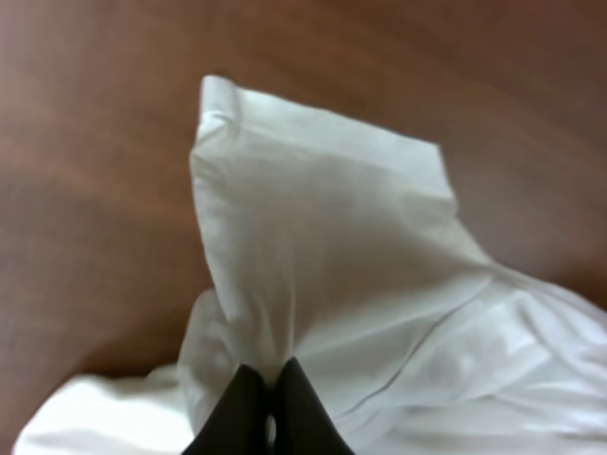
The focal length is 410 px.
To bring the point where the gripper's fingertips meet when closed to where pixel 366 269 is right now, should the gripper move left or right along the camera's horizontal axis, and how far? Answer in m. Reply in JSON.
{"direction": "right", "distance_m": 0.044}

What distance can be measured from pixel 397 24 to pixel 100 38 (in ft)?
0.528

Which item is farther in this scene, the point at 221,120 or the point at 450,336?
the point at 450,336

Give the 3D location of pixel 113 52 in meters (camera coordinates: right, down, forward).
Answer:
(-0.092, -0.085, 0.192)

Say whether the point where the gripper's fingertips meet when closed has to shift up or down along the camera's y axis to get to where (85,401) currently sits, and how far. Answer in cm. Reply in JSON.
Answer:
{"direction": "down", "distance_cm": 6.6}

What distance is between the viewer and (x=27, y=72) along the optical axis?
181mm

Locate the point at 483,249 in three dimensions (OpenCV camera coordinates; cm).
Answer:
(12.8, 1.6, 30.1)

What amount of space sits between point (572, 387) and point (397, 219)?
21.1 cm

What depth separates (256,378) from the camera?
0.080 m

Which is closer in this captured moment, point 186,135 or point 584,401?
point 186,135

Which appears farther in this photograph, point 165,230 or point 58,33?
point 165,230

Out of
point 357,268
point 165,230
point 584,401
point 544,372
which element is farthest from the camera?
point 584,401

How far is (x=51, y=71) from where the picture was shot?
18.5 centimetres

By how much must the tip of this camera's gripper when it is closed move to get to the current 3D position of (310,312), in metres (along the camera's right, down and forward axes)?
(0.011, 0.014, 0.139)

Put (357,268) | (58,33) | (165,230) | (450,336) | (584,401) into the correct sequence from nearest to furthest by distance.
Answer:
(58,33) < (165,230) < (357,268) < (450,336) < (584,401)

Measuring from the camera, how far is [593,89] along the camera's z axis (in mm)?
301

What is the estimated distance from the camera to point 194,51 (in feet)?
0.671

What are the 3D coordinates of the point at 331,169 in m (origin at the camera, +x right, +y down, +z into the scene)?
(0.016, -0.033, 0.241)

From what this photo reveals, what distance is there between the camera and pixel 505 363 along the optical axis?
0.295 meters

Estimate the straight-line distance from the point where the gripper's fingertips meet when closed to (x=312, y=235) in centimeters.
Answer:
14.6

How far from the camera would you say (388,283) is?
250 mm

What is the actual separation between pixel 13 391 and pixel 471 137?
1.031 ft

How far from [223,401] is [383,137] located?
210mm

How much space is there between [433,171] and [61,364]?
0.820ft

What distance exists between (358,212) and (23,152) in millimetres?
180

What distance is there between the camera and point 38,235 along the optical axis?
200 millimetres

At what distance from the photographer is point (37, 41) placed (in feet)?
0.590
